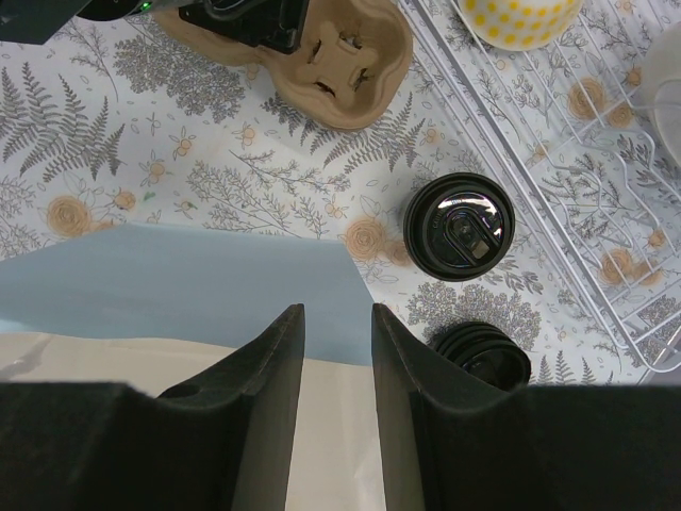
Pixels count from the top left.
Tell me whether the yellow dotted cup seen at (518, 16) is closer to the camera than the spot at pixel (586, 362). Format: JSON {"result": true}
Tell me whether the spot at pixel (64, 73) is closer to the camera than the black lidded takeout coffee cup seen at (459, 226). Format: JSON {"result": false}
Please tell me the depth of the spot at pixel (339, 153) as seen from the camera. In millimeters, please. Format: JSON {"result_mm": 411}
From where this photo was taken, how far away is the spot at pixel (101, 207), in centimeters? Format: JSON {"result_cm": 40.3}
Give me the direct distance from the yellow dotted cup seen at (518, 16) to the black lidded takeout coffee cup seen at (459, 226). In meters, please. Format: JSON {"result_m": 0.189}
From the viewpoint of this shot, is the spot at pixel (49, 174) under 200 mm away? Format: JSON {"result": false}
